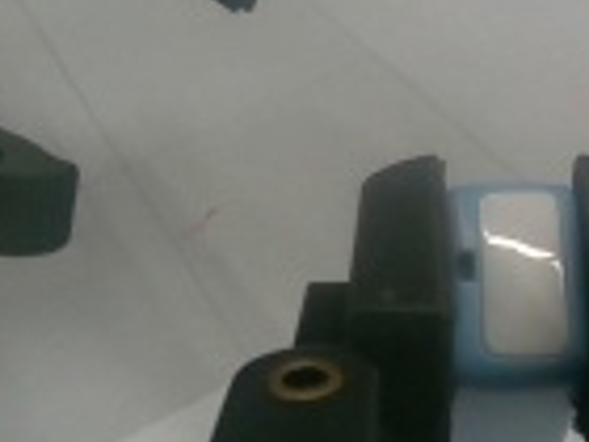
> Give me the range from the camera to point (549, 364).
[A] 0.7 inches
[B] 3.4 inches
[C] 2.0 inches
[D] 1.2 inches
[B] 3.4 inches
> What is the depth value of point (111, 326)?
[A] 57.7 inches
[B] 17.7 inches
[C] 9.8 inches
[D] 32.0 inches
[C] 9.8 inches
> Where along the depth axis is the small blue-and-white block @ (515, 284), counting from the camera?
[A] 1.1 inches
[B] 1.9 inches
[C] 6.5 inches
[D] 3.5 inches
[D] 3.5 inches
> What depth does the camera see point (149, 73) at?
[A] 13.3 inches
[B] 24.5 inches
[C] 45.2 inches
[A] 13.3 inches
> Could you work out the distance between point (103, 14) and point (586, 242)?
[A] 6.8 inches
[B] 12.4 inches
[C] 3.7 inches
[B] 12.4 inches
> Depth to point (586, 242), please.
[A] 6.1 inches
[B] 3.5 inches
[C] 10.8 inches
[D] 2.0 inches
[B] 3.5 inches
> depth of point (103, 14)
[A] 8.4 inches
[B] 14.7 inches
[B] 14.7 inches
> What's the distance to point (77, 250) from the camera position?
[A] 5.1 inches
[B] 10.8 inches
[B] 10.8 inches
